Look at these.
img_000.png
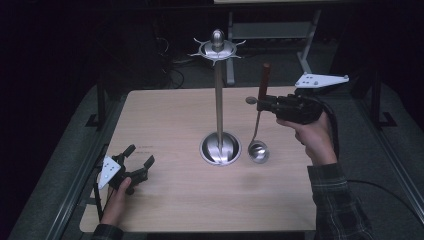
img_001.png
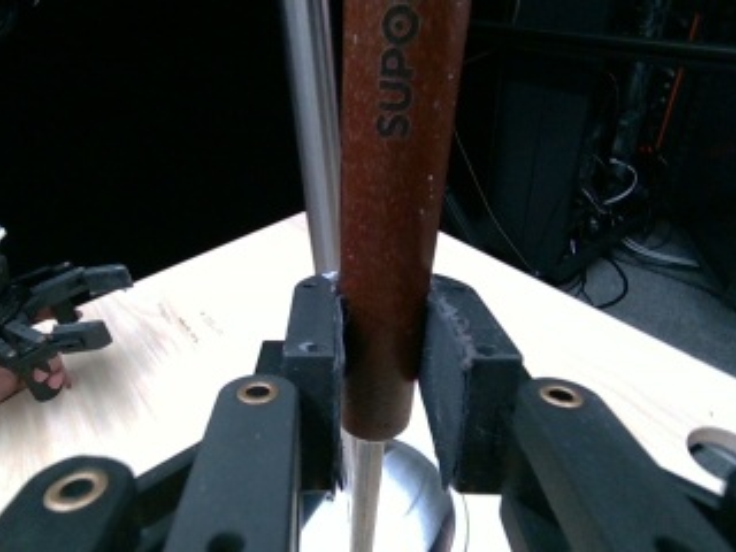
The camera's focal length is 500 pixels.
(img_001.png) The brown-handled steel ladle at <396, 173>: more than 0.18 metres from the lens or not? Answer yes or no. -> no
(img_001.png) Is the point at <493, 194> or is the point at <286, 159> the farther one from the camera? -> point at <493, 194>
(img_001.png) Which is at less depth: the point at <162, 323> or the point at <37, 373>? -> point at <37, 373>
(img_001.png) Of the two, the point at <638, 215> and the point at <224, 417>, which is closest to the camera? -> point at <224, 417>
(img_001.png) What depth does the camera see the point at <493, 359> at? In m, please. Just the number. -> 0.073
